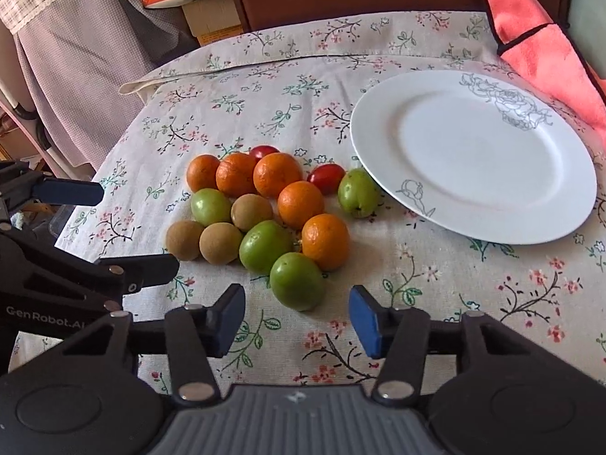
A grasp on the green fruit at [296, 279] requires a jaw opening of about 2.7 centimeters.
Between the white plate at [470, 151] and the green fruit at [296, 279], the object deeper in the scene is the white plate.
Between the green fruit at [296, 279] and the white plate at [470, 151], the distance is 16.7 centimeters.
